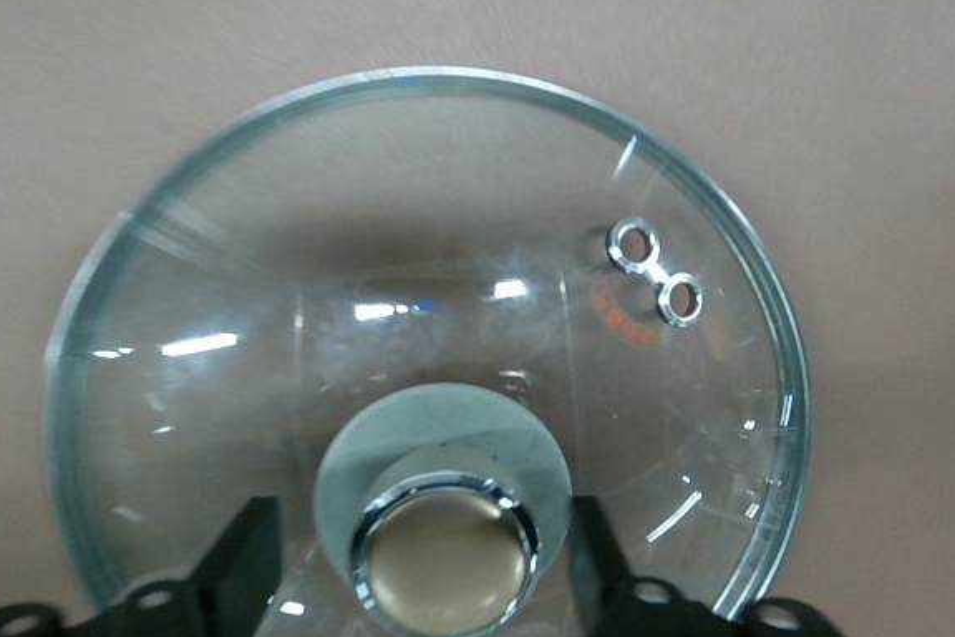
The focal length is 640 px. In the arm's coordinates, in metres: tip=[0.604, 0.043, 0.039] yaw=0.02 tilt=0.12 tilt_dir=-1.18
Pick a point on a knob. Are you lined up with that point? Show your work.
Knob: at (443, 551)
Going straight down, the gripper lands at: (424, 522)
Gap right in the picture ≈ 0.005 m
Gap up in the picture ≈ 0.002 m
Picture right, in the arm's axes = (cos(yaw), sin(yaw)) = (cos(0.02), sin(0.02)) = (1.000, 0.020)
Picture up, in the arm's axes = (-sin(yaw), cos(yaw)) = (-0.020, 1.000)
Move = gap right × picture right + gap up × picture up = 0.005 × (1.000, 0.020) + 0.002 × (-0.020, 1.000) = (0.005, 0.002) m
New position = tip + move = (0.604, 0.043) + (0.005, 0.002) = (0.609, 0.045) m
Distance to move = √(0.005² + 0.002²) = 0.005 m
Lined up (within 0.02 m)? 0.005 < 0.02, so yes
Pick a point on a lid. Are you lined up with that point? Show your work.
Lid: at (426, 223)
Going straight down, the gripper lands at: (424, 522)
Gap right in the picture ≈ 0.002 m
Gap up in the picture ≈ 0.071 m
Picture right, in the arm's axes = (cos(yaw), sin(yaw)) = (cos(0.02), sin(0.02)) = (1.000, 0.020)
Picture up, in the arm's axes = (-sin(yaw), cos(yaw)) = (-0.020, 1.000)
Move = gap right × picture right + gap up × picture up = 0.002 × (1.000, 0.020) + 0.071 × (-0.020, 1.000) = (0.001, 0.071) m
New position = tip + move = (0.604, 0.043) + (0.001, 0.071) = (0.605, 0.114) m
Distance to move = √(0.001² + 0.071²) = 0.071 m
Lined up (within 0.02 m)? 0.071 ≥ 0.02, so no
